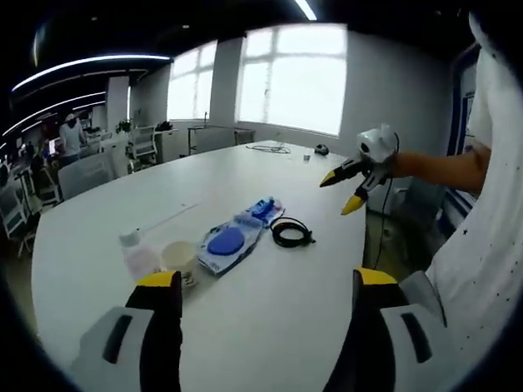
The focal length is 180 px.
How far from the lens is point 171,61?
310.2 centimetres

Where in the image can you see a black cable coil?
(289,233)

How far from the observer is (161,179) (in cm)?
78.7

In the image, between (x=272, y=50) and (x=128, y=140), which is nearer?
(x=272, y=50)

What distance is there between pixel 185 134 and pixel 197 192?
127.11 inches

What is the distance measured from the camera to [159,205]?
572 mm

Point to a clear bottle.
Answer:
[136, 257]

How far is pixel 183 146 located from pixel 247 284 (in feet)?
11.88

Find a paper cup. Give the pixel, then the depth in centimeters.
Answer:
(177, 258), 28.0 centimeters

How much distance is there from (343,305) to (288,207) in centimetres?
41.3

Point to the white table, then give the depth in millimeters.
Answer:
(270, 306), 287 millimeters

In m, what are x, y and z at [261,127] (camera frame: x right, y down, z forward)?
(0.002, -1.074, 2.617)

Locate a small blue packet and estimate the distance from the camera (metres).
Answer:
(262, 208), 0.576 metres

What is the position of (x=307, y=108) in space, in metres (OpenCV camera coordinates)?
(0.630, -1.242, 2.184)

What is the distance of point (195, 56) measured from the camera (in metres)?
2.78

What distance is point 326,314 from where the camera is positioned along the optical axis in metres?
0.27

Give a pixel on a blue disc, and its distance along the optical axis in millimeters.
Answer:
(222, 242), 429 millimeters

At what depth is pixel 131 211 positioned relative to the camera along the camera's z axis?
510 mm

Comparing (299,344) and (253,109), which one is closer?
(299,344)

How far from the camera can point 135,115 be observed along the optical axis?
4.67 m

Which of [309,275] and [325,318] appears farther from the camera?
[309,275]

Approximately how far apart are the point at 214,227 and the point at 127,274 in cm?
29.4

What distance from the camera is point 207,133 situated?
1.65m
